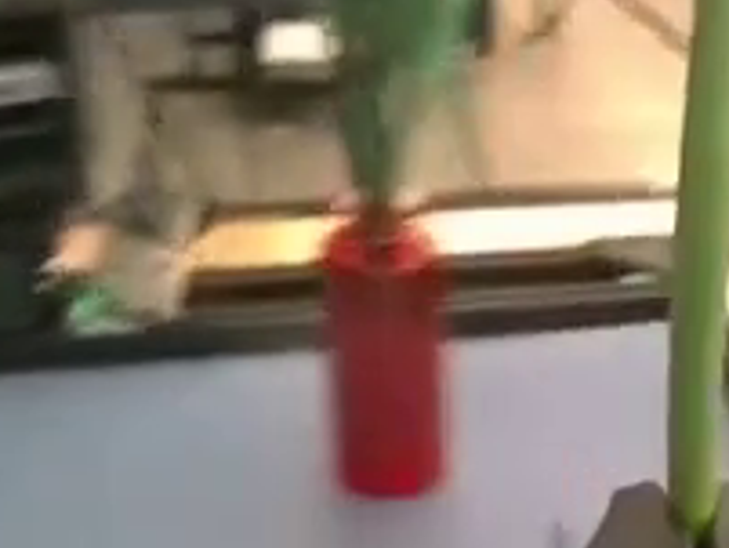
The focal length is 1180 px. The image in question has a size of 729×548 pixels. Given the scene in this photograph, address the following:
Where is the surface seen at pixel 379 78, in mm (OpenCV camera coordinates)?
(7, -69, 428)

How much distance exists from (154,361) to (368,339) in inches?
7.66

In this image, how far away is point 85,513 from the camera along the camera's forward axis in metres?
0.534

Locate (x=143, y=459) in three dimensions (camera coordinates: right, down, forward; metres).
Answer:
(-0.099, 0.087, 0.569)

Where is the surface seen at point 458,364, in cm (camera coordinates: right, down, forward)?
(5.2, 4.9, 62.7)

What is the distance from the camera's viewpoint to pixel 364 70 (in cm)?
42.8

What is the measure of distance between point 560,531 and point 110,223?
14.94 inches

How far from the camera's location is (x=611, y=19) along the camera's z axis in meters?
4.607

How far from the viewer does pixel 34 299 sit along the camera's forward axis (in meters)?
0.650

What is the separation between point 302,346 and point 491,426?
0.124m

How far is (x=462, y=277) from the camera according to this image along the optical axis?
0.693 metres

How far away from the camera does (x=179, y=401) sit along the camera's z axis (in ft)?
2.014

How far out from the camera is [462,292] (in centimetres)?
68.2

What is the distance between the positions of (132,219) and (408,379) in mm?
323

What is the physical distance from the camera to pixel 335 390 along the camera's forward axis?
0.516 meters

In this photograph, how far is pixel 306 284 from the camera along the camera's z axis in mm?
691
